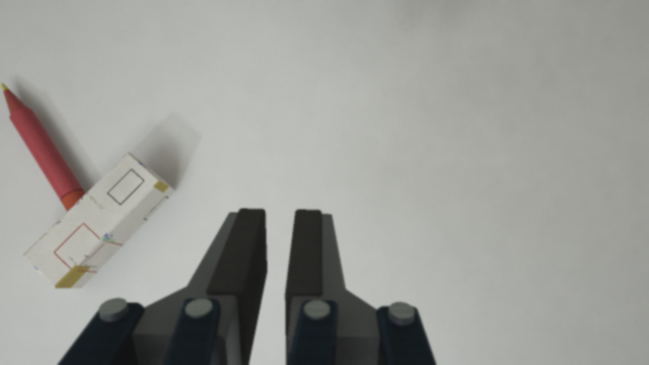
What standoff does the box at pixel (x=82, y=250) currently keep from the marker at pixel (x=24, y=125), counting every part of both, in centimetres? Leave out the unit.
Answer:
0.4
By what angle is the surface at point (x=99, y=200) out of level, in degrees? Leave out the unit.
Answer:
0
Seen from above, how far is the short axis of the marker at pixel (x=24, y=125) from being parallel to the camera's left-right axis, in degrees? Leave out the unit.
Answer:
41
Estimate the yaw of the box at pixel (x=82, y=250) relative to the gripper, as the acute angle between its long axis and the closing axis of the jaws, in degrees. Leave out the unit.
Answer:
50
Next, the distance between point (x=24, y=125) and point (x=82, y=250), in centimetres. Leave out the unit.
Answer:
8.3
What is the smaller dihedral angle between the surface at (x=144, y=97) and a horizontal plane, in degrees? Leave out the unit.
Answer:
0
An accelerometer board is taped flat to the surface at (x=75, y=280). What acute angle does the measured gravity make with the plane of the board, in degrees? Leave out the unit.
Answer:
0
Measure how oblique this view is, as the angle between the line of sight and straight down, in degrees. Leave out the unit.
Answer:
14
